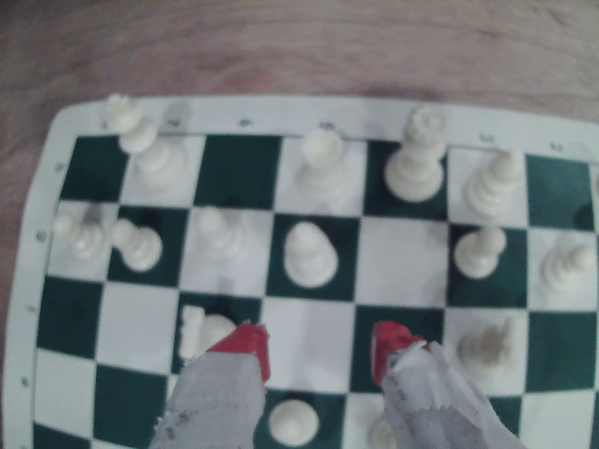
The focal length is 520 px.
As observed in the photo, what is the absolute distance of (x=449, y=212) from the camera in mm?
217

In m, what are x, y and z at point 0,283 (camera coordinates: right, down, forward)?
(-0.161, 0.030, 0.226)

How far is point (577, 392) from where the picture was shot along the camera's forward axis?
0.18 meters

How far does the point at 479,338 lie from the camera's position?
0.18 meters

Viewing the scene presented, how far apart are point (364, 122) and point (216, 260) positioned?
0.09 m

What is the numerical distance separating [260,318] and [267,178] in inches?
2.47

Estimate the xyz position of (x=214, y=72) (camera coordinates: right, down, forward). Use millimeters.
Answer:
(-44, -78, 252)

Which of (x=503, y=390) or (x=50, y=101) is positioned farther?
(x=50, y=101)

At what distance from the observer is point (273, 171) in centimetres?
23.0

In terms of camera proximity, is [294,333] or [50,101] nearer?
[294,333]

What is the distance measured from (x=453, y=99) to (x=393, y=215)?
0.228 feet

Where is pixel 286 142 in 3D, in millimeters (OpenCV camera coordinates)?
(-6, -38, 234)

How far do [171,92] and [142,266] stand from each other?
0.09 metres

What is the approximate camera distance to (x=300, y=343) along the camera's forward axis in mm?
204

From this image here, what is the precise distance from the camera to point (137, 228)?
0.674 feet

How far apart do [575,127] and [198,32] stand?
20.9 centimetres

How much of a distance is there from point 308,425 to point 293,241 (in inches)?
2.76

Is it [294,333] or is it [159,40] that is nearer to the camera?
[294,333]

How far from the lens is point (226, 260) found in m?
0.22

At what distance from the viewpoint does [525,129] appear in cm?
22.7

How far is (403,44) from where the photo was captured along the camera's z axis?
9.75 inches
